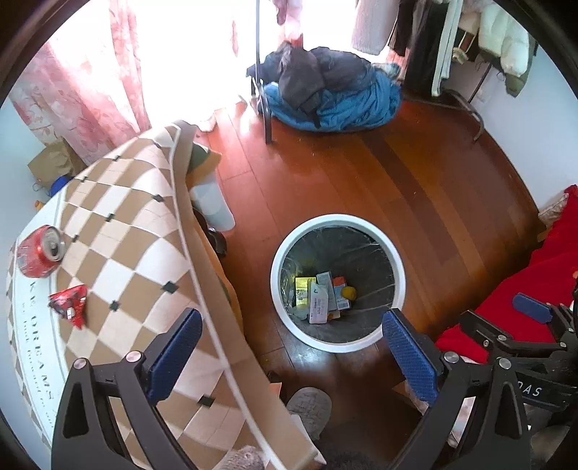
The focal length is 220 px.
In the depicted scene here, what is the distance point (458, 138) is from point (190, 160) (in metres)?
1.407

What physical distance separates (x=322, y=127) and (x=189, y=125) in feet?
1.787

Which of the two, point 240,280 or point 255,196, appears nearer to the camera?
point 240,280

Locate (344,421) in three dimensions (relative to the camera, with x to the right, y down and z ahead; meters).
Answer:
(0.163, 0.530, 0.501)

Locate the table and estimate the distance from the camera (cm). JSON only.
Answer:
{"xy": [119, 253], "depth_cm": 20.7}

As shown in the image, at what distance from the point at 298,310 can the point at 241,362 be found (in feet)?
1.165

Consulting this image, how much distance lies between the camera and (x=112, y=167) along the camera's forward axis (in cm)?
25.4

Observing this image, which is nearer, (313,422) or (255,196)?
(313,422)

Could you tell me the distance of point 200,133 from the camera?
856mm

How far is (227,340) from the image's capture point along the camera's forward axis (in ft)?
0.733

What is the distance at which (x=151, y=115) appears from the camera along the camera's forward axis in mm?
652

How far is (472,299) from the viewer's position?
62.6 cm

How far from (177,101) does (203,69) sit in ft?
0.562

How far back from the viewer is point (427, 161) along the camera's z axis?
0.836 m

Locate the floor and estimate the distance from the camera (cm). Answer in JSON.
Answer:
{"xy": [415, 181], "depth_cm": 79.0}

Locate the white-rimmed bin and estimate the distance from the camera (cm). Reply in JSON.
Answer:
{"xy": [394, 260], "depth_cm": 39.0}

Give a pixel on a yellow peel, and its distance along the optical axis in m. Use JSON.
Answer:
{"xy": [349, 293], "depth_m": 0.555}

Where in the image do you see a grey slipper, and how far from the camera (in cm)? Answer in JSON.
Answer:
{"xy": [310, 405], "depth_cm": 46.7}

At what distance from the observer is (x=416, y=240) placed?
702 mm

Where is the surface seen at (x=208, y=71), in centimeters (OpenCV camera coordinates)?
(-34.2, -72.1, 66.8)

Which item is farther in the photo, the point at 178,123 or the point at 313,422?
the point at 313,422

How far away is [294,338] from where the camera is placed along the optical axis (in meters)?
0.592

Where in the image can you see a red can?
[39,250]
